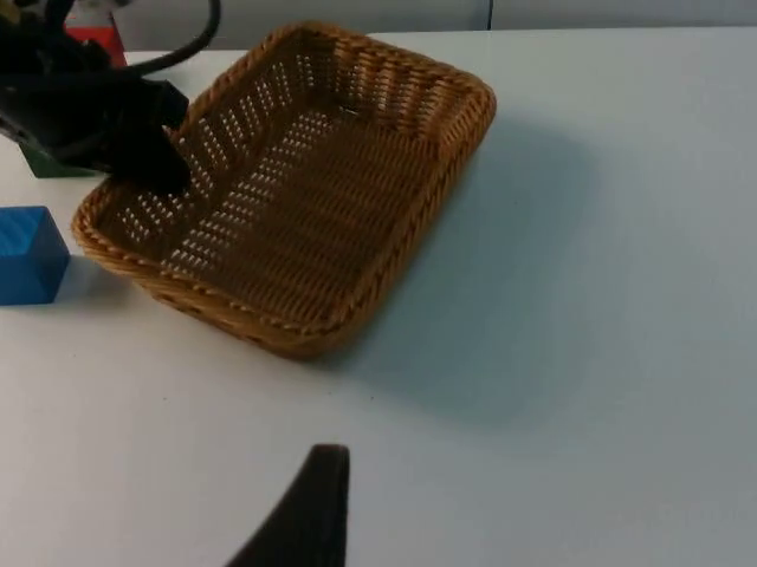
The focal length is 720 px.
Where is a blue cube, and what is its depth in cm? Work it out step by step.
Pixel: (27, 253)
Edges: (35, 207), (35, 304)
Size in the image = 304 − 207 = 97 px
Physical size ≈ 6.8 cm
Depth = focal length × physical size / size in the image = 720 × 6.8 / 97 = 50.5 cm
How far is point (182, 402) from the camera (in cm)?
46.2
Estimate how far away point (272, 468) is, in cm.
42.9
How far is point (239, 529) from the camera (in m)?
0.405
